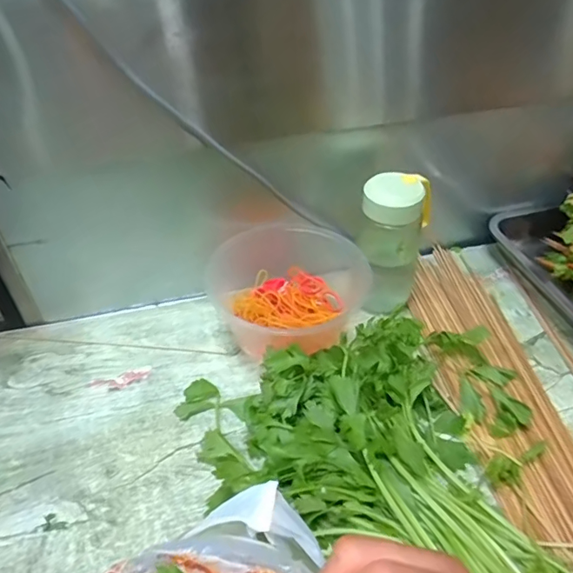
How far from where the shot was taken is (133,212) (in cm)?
61.5

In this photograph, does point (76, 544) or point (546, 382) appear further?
point (546, 382)

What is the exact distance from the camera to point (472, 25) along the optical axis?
834mm

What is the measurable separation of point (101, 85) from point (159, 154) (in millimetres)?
92

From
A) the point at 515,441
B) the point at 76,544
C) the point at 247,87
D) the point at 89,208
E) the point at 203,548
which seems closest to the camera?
the point at 203,548

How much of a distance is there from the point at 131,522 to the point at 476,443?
31.8cm

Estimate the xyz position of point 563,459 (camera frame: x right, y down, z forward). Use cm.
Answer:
(25.2, 15.8, 46.0)

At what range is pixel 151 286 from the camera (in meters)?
0.634

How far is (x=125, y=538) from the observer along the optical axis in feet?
1.372

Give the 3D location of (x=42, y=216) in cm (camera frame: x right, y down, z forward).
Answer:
(-28.5, -8.2, 59.4)

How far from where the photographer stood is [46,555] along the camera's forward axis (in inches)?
16.09

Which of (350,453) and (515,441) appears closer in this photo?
(350,453)

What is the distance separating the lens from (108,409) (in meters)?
0.511

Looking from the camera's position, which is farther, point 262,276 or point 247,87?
point 247,87

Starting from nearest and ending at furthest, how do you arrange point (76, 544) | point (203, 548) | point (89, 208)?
point (203, 548)
point (76, 544)
point (89, 208)

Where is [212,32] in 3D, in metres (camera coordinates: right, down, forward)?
(-0.127, -0.435, 0.872)

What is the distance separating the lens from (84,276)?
0.620m

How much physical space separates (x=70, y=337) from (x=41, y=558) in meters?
0.241

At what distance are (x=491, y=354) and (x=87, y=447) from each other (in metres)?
0.430

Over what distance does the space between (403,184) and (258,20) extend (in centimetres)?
50.2

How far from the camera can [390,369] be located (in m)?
0.461

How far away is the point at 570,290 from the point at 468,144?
0.778ft

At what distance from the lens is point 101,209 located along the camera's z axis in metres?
0.610
